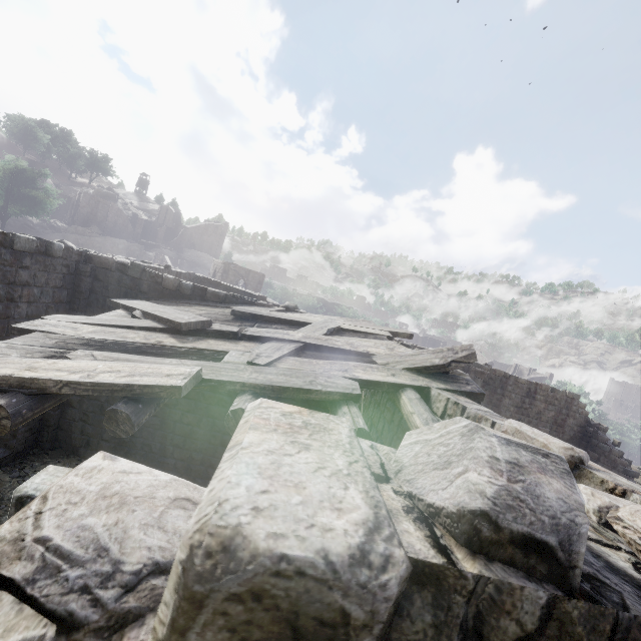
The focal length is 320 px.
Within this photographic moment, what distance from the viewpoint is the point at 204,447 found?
1061 cm

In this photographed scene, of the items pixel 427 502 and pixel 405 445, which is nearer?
pixel 427 502

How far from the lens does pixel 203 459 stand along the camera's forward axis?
1064 cm

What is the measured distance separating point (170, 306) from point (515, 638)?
9742 millimetres

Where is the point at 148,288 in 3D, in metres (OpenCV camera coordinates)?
(-5.44, -1.00, 10.16)

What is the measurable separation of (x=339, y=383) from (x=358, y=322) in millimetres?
5523

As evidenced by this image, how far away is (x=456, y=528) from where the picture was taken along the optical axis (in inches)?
32.7

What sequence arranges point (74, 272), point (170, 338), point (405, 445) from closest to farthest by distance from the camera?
point (405, 445) → point (170, 338) → point (74, 272)

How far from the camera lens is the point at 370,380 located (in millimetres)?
5328

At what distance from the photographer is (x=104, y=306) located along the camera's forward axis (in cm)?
1009

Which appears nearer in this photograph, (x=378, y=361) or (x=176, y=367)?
(x=176, y=367)

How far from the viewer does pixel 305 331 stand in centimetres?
764

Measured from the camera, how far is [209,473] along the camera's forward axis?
35.1 ft

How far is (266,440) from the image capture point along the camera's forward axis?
97 centimetres

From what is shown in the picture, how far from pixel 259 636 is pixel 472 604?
0.49 meters

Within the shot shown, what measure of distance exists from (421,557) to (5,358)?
585 centimetres

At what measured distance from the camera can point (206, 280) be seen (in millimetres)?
19562

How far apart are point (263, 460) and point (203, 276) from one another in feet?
67.1

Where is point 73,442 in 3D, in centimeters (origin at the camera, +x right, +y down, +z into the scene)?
(-802, 395, 1041)

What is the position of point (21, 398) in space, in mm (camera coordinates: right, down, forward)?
(-3493, 907, 3744)

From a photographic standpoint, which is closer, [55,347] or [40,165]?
[55,347]

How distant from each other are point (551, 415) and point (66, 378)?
88.3 feet

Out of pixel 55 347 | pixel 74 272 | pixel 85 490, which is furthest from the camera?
pixel 74 272
